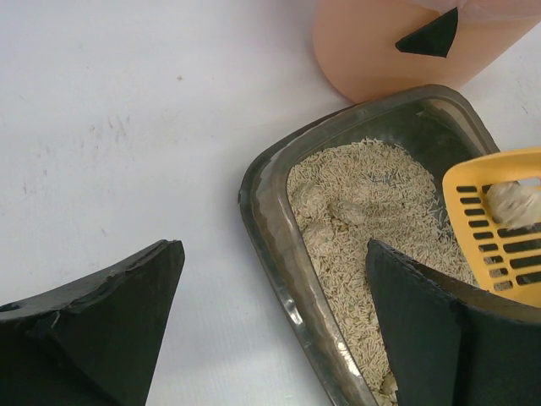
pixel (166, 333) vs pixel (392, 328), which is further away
pixel (166, 333)
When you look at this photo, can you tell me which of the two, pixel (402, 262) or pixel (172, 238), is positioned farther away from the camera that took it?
pixel (172, 238)
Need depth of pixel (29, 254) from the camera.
33.0 cm
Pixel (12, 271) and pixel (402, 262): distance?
37.1 cm
